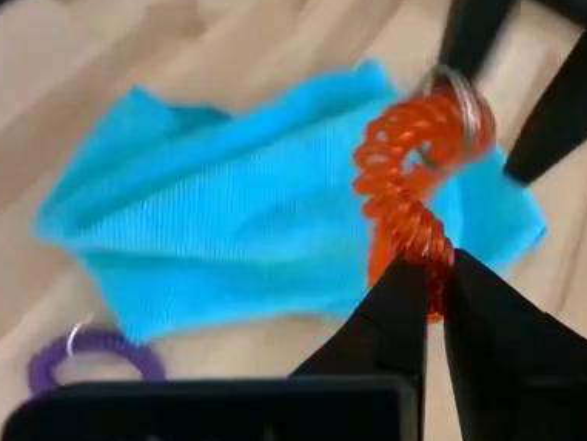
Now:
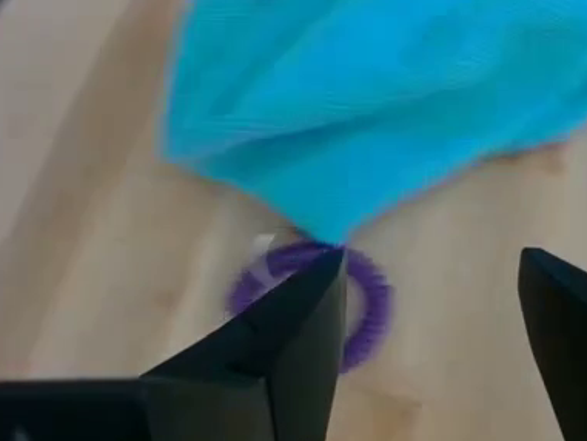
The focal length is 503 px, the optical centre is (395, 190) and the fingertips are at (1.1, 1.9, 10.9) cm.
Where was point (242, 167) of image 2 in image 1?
[93, 258]
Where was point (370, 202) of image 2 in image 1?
[177, 322]
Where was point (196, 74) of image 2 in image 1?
[88, 172]
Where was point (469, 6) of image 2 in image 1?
[311, 208]
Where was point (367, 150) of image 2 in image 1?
[193, 283]
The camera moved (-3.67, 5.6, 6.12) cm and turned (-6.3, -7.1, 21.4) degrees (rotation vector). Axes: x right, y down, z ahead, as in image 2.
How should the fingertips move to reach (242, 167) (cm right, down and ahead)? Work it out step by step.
Match in image 1: (93, 258)
Lens distortion: small
Without the rotation = (93, 258) rotated by (6.3, 7.1, -21.4) degrees = (207, 287)
Disparity in y = 287 - 167 = 120 px
Pixels from centre = 287 - 190 = 97 px
Depth = (focal length * move down - pixels from centre * move ahead) / disparity = (503 * 5.6 - 97 * 6.12) / 120 = (2816.8 - 593.64) / 120 = 2223.16 / 120 = 18.5 cm
Right of the camera = (x - centre x) * depth / focal length = (242 - 395) * 18.5 / 503 = -5.6 cm
Down from the camera = (y - centre y) * depth / focal length = (167 - 190) * 18.5 / 503 = -0.8 cm
From the fingertips = (right, down, depth) - fingertips = (-5.6, -0.8, 18.5) - (1.1, 1.9, 10.9) = (-6.7, -2.7, 7.6) cm
Is that point where the fingertips would close? no
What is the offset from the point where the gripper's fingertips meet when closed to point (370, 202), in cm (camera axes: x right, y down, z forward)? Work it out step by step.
Match in image 1: (177, 322)
Lens distortion: small
Without the rotation = (177, 322) rotated by (6.3, 7.1, -21.4) degrees = (300, 316)
Disparity in y = 316 - 202 = 114 px
Pixels from centre = 316 - 190 = 126 px
Depth = (focal length * move down - pixels from centre * move ahead) / disparity = (503 * 5.6 - 126 * 6.12) / 114 = (2816.8 - 771.12) / 114 = 2045.68 / 114 = 17.9 cm
Right of the camera = (x - centre x) * depth / focal length = (370 - 395) * 17.9 / 503 = -0.9 cm
Down from the camera = (y - centre y) * depth / focal length = (202 - 190) * 17.9 / 503 = 0.4 cm
From the fingertips = (right, down, depth) - fingertips = (-0.9, 0.4, 17.9) - (1.1, 1.9, 10.9) = (-2.0, -1.5, 7.0) cm
Is that point where the fingertips would close? no
